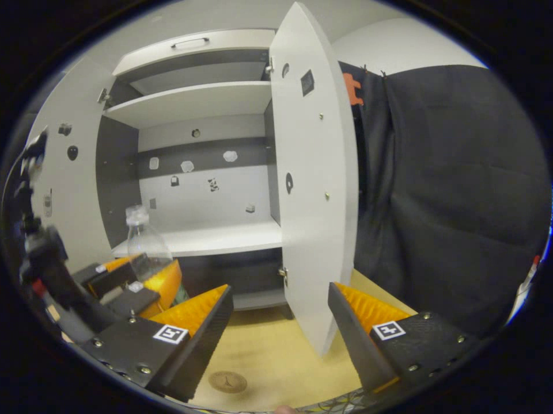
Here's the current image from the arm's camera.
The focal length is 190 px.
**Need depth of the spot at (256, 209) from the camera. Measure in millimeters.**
666 mm.

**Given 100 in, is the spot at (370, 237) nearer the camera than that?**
yep

